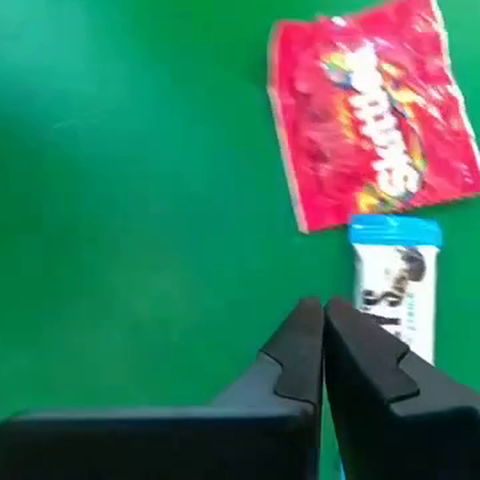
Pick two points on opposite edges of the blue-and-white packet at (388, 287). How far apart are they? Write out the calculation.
True size: about 3.0 cm
Edges: (355, 285), (435, 291)
Apparent size = sqrt((435 - 355)^2 + (291 - 285)^2) = 80 px
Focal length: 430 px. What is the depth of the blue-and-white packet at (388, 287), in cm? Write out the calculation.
Distance from the camera = focal length * true size / apparent size = 430 * 3.0 / 80 = 16.1 cm
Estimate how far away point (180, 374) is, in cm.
15.7
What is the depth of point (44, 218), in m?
0.165
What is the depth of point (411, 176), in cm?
16.3
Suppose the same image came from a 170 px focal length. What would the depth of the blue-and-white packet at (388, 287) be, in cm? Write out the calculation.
Distance from the camera = focal length * true size / apparent size = 170 * 3.0 / 80 = 6.4 cm
